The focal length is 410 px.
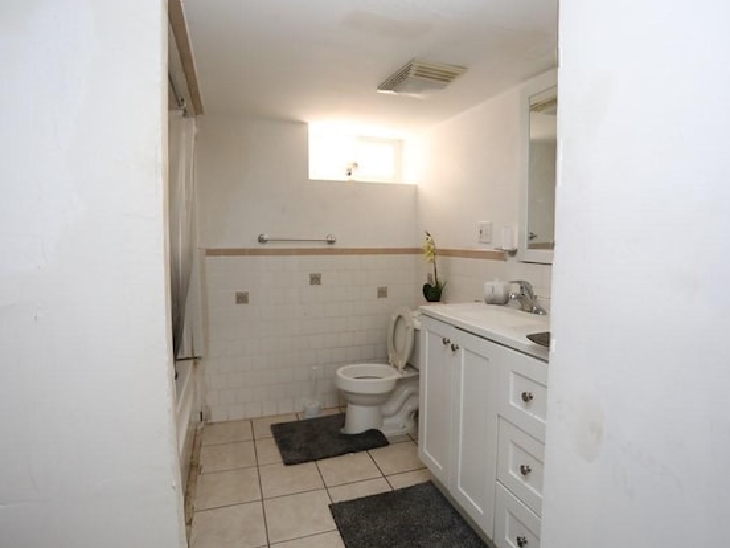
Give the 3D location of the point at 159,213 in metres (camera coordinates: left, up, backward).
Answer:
(0.42, 0.12, -0.87)

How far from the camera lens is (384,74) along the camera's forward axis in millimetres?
2047

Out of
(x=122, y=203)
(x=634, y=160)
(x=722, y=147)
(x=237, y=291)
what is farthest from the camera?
(x=237, y=291)

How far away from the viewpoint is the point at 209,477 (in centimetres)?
228

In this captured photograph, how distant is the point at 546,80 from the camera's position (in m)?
1.94

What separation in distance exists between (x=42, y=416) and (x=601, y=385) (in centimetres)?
110

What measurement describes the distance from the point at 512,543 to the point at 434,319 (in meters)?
0.96

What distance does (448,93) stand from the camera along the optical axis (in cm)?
229

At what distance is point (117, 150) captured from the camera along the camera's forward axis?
85 cm

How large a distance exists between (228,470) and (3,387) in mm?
1748

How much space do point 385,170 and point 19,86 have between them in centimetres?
281

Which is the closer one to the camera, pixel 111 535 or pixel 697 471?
pixel 697 471

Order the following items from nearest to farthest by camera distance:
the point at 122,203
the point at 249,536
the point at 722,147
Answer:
the point at 722,147 → the point at 122,203 → the point at 249,536

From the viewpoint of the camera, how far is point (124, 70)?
33.0 inches

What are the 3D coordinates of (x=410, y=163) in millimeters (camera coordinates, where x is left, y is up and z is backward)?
(-376, 902, -3372)

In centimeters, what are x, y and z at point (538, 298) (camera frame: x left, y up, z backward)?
(-87, -12, -205)

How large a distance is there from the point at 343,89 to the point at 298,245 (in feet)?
3.88

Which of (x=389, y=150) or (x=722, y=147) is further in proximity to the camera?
(x=389, y=150)

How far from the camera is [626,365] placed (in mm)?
729

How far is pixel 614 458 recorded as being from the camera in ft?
2.48

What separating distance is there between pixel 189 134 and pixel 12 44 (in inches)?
64.0

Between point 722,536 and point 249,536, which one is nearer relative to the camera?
point 722,536

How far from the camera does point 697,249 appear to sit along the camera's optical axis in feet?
2.02
